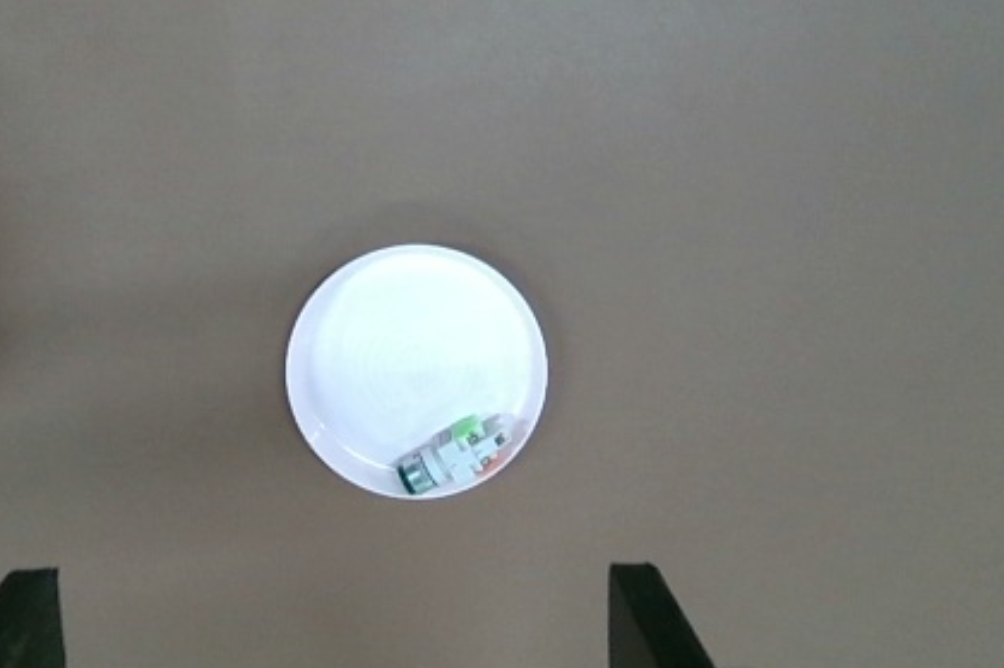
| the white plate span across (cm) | 18.8 |
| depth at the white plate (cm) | 66.7 |
